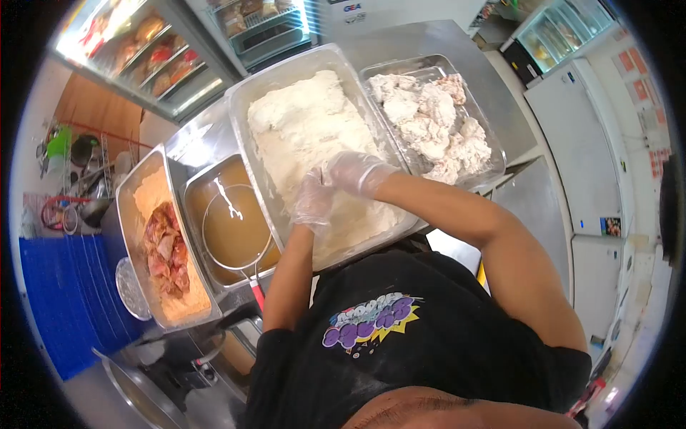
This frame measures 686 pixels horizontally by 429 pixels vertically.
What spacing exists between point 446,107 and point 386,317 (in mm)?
454

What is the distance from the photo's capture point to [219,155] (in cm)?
59.4

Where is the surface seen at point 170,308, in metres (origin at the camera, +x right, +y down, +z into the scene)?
(-0.608, 0.335, 0.521)

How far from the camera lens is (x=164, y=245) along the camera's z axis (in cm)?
49.5

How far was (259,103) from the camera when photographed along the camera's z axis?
20.65 inches

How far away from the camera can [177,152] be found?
0.581m

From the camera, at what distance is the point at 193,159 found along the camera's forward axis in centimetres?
58.6

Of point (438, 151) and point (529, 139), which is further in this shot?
point (529, 139)

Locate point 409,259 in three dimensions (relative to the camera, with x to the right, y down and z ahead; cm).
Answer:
(11.2, 8.4, 37.1)

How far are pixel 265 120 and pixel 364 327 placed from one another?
529 millimetres

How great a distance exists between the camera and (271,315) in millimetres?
335

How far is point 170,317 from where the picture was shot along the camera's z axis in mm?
498

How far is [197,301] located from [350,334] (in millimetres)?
570

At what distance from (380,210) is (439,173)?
0.564 ft

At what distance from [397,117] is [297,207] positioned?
0.953 feet

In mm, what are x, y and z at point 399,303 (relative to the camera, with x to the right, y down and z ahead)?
(64, 109, 238)

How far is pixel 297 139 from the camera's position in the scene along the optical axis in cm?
55.5

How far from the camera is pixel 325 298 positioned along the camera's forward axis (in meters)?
0.372

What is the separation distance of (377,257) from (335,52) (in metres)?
0.502
